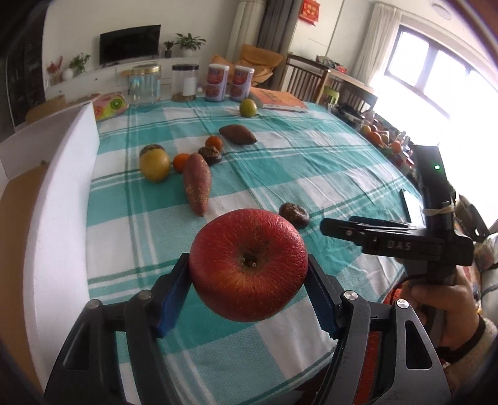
Camera-to-wrinkled red apple range? -> The estimated depth of the wrinkled red apple from the camera is 0.089 m.
How much distance lies between the green-yellow fruit @ [154, 162] and the long sweet potato @ [196, 170], point to point? -> The segment joining the green-yellow fruit @ [154, 162] and the long sweet potato @ [196, 170] has a length of 0.063 m.
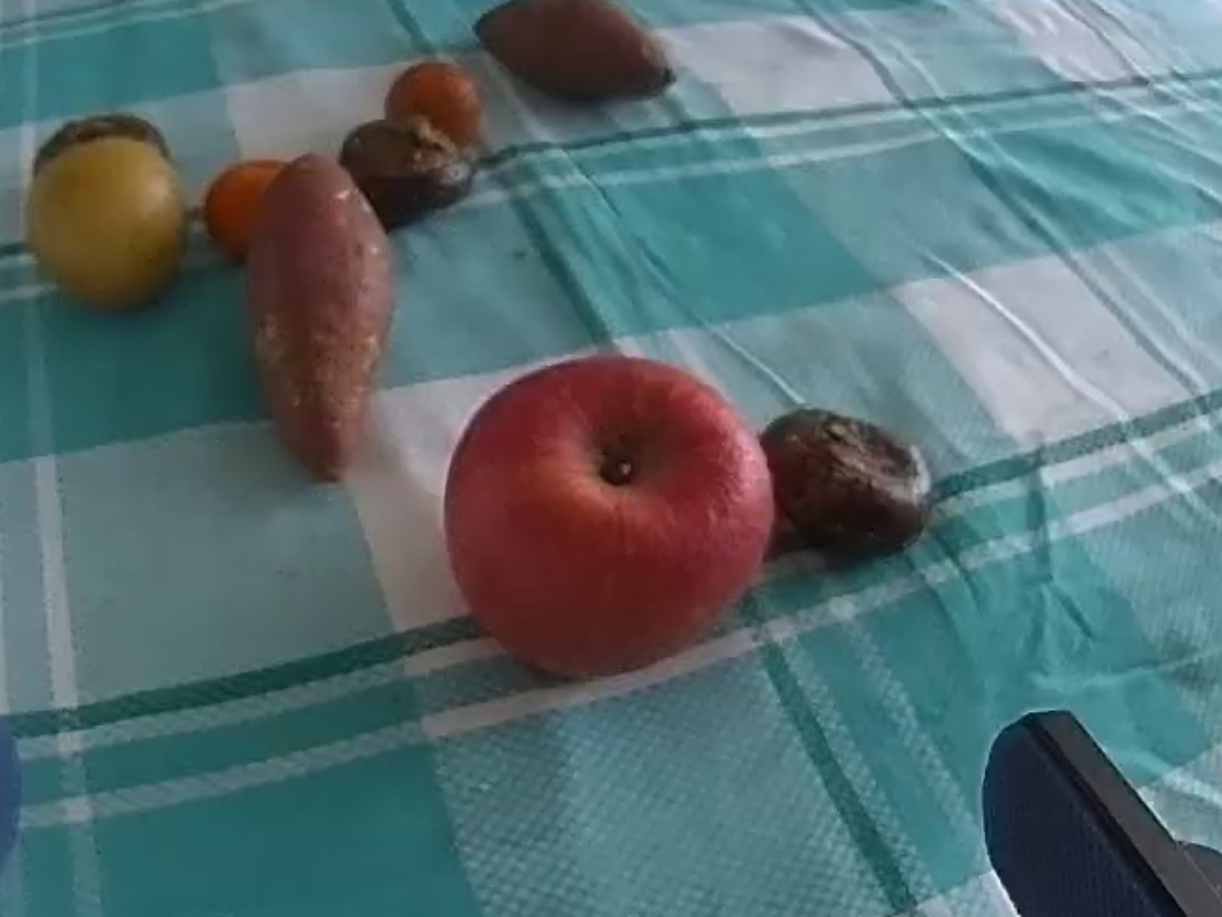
Camera-to-red apple range? -> The estimated depth of the red apple from the camera is 0.224 m.
How much distance lies between the red apple @ [609, 499] and the dark wrinkled fruit @ [851, 489], point to point? -> The segment joining the red apple @ [609, 499] and the dark wrinkled fruit @ [851, 489] has a length of 0.071 m.
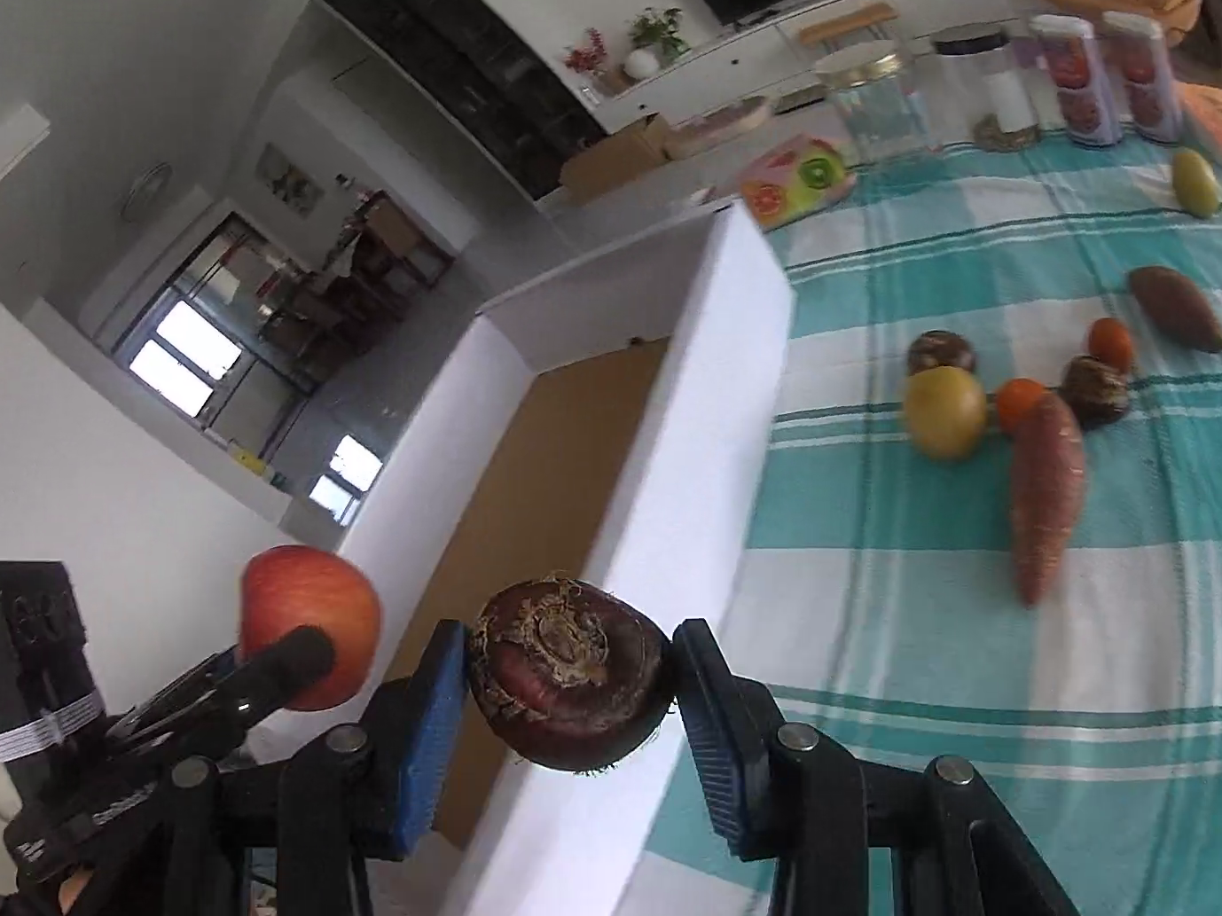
Camera-to-dark wrinkly round fruit @ [567, 669] range? -> The estimated depth of the dark wrinkly round fruit @ [567, 669] from the camera is 0.106 m.
How much distance lies between the dark wrinkly round fruit @ [567, 669] and the yellow fruit @ [947, 410], point to point? -> The segment joining the dark wrinkly round fruit @ [567, 669] and the yellow fruit @ [947, 410] has a length of 0.229 m.
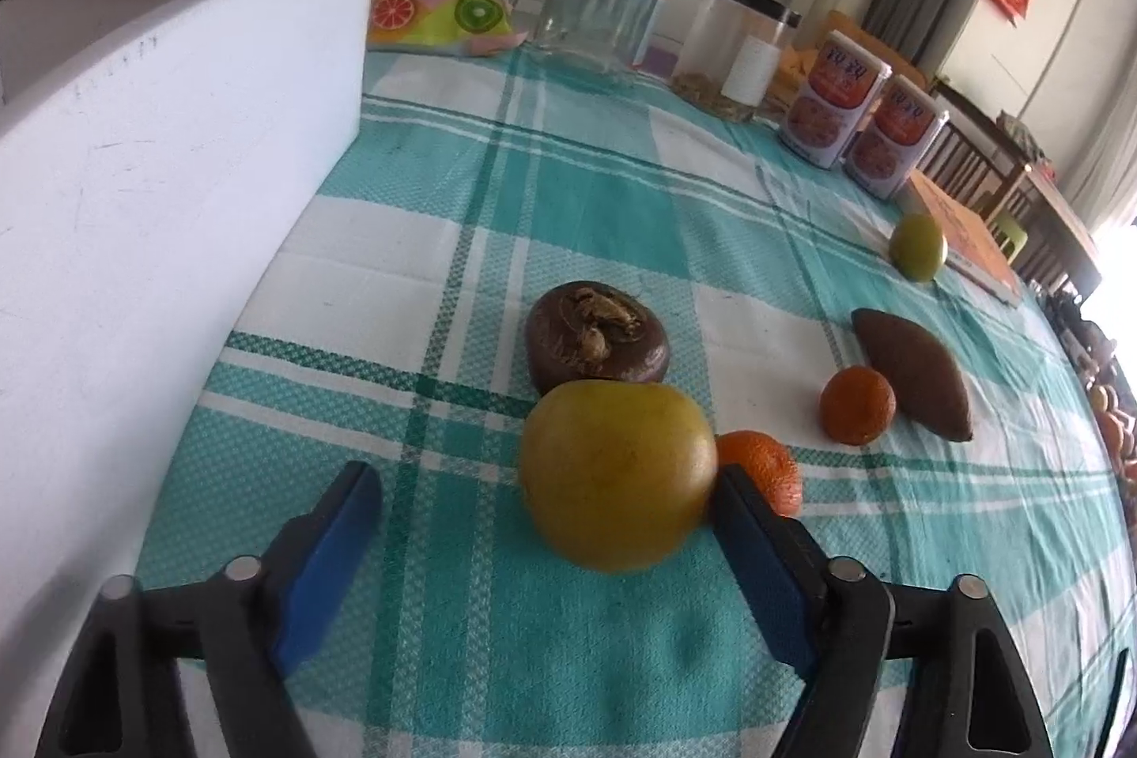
Camera-to-large round yellow fruit @ [616, 458] range? -> The estimated depth of the large round yellow fruit @ [616, 458] from the camera is 0.096 m.
How much distance lies between the large round yellow fruit @ [616, 458] and the orange @ [769, 465], point to point? -> The segment joining the large round yellow fruit @ [616, 458] and the orange @ [769, 465] has a length of 0.058 m.
